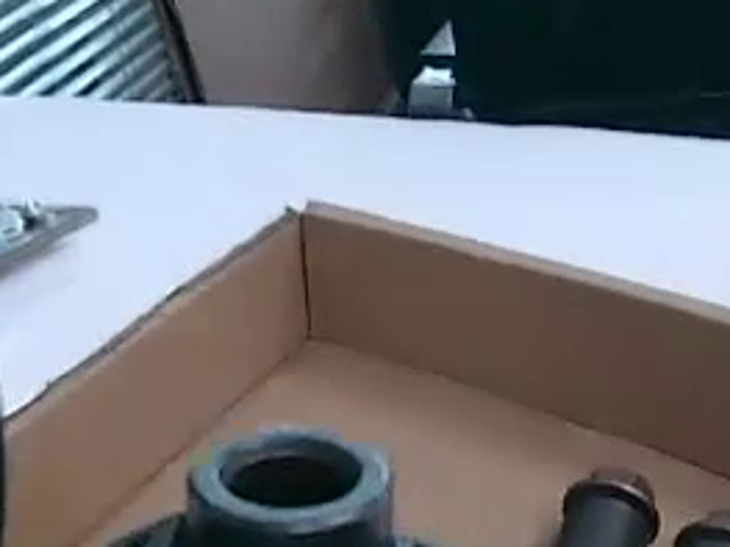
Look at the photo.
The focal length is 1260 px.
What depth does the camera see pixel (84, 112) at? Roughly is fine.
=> Pixel (84, 112) sits about 23 inches away.
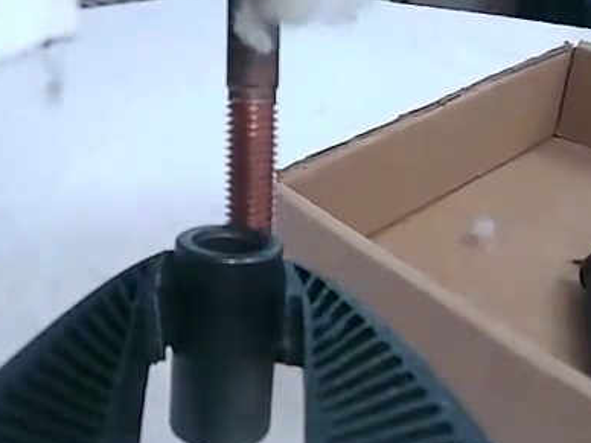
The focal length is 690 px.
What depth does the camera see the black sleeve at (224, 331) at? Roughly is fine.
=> The black sleeve at (224, 331) sits about 5 inches away.
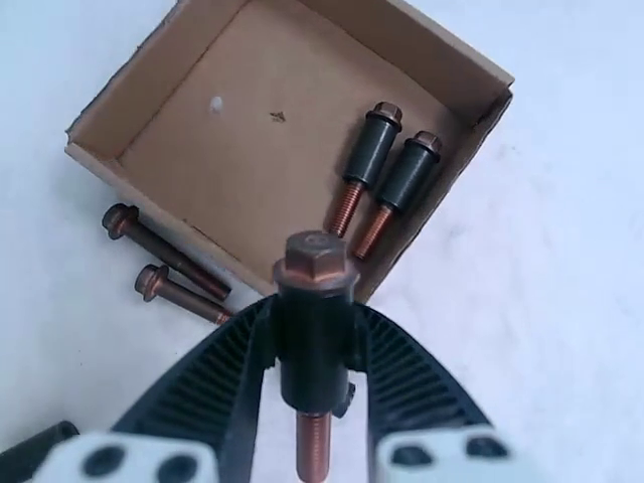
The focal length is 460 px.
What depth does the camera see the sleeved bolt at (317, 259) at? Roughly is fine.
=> The sleeved bolt at (317, 259) sits about 4 inches away.
